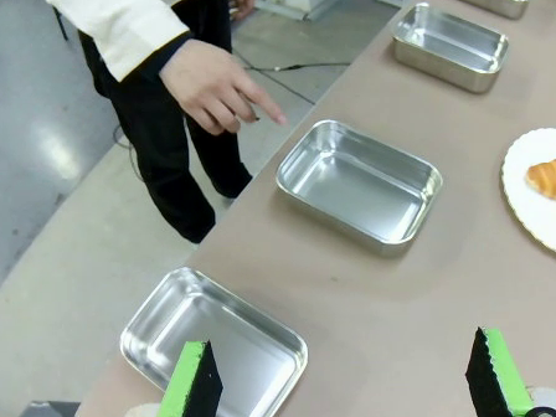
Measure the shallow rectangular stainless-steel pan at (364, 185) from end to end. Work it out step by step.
Real size ≈ 18.6 cm
Endpoints: (292, 149), (423, 218)
Size in pixels = sqrt((423 - 292)^2 + (218 - 149)^2) = 148 px
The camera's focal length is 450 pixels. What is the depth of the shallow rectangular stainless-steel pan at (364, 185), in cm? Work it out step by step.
Distance = focal length * real size / size in pixels = 450 * 18.6 / 148 = 56.6 cm
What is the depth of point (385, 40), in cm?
74.5
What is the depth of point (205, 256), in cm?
55.4
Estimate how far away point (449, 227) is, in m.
0.561
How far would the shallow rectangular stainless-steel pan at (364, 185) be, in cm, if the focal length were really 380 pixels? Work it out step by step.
Distance = focal length * real size / size in pixels = 380 * 18.6 / 148 = 47.8 cm
